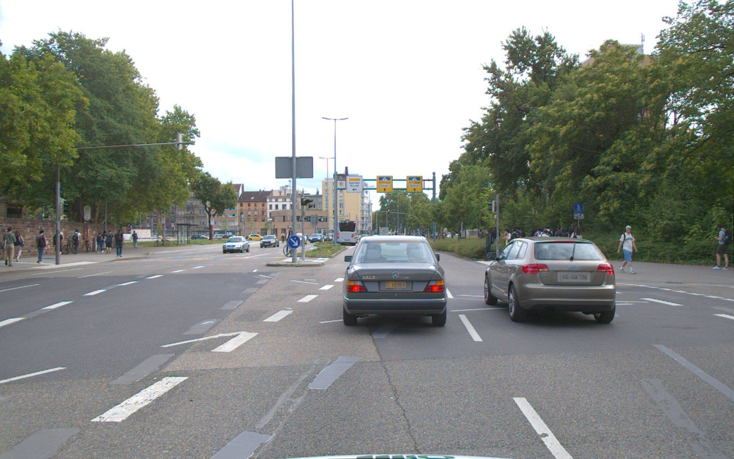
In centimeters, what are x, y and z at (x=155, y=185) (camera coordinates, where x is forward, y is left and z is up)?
(5645, 1988, 354)

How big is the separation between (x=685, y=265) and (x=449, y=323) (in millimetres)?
21013

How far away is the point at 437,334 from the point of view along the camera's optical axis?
30.4ft

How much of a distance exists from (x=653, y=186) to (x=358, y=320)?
2553 cm

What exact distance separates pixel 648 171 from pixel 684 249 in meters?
6.05

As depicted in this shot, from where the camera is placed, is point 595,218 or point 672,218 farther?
point 595,218

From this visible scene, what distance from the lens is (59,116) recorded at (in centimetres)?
2936

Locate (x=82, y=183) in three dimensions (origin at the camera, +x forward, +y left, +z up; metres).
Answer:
(45.93, 21.64, 3.01)

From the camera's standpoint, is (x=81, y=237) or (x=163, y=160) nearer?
(x=81, y=237)

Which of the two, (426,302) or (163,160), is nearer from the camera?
(426,302)

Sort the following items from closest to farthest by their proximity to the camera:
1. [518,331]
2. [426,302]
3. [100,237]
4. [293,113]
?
[426,302], [518,331], [293,113], [100,237]

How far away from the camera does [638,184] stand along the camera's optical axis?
32432 millimetres

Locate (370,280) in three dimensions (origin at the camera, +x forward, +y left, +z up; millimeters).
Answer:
(8908, 33, -755)

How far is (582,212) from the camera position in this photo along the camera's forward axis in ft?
127

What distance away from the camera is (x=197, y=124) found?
204 feet

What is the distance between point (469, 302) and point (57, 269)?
21.3 m

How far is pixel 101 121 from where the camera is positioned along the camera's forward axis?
155ft

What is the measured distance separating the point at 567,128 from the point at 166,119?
131ft

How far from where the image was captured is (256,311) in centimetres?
1172

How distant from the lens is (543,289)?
984 cm

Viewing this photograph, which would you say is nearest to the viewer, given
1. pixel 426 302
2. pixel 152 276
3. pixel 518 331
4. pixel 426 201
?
pixel 426 302

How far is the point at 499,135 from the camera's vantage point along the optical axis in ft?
177

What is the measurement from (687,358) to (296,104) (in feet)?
76.3
